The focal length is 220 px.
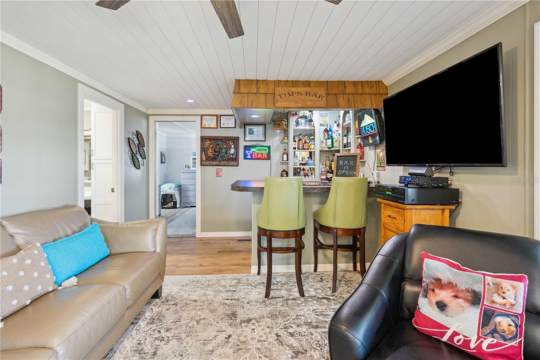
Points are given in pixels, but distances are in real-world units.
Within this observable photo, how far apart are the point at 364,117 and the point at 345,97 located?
1.34 feet

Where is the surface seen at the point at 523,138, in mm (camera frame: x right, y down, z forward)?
(1657, -270, 1417)

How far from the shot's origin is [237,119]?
338 centimetres

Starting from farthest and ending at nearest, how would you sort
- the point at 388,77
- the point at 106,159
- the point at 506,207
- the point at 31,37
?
the point at 106,159, the point at 388,77, the point at 31,37, the point at 506,207

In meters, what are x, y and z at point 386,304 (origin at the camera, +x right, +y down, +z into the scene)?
(0.57, 0.61, 1.07)

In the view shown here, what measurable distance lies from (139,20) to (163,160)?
6728 mm

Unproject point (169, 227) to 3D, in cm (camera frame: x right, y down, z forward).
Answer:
(-224, 105, 485)

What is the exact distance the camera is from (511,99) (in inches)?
58.1

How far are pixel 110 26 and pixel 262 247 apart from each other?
7.61ft

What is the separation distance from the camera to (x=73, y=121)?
244 cm

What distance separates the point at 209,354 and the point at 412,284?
134 cm

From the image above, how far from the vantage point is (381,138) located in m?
2.75

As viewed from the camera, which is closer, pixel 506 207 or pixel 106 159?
pixel 506 207

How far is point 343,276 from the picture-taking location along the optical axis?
2.54 metres

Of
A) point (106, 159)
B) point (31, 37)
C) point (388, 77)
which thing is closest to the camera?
point (31, 37)

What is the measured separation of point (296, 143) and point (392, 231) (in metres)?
2.31

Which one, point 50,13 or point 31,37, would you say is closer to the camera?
point 50,13

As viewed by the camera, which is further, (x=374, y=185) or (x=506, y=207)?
(x=374, y=185)

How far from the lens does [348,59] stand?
224 cm

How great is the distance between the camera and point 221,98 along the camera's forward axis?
3486 mm

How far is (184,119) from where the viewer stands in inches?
167

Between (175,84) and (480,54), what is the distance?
3.08 m

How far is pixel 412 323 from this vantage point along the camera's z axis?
1081mm
